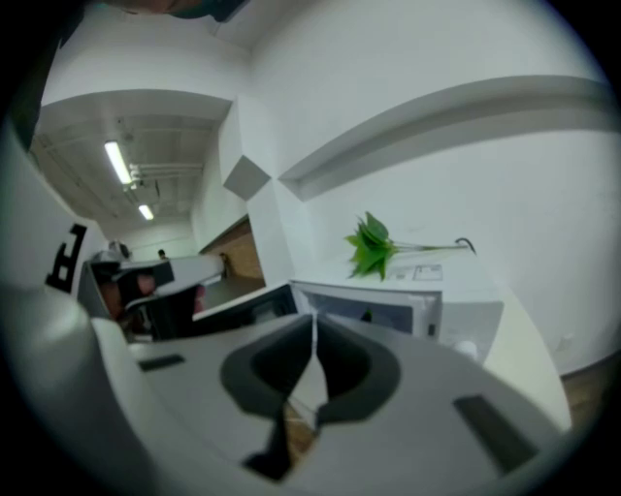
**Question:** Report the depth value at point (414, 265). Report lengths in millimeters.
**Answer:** 252 mm, roughly.

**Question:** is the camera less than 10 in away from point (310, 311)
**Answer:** no

